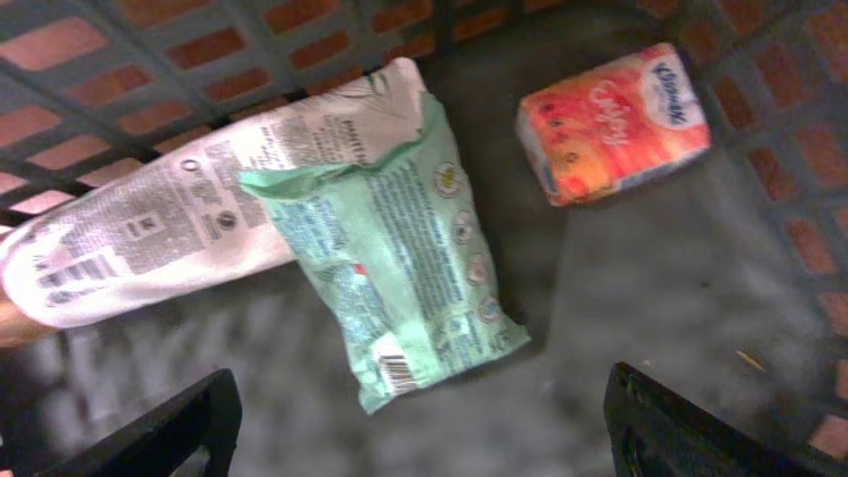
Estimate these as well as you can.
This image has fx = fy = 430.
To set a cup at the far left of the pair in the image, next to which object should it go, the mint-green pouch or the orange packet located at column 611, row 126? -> The mint-green pouch
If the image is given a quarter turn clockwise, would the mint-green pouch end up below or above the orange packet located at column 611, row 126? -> Above
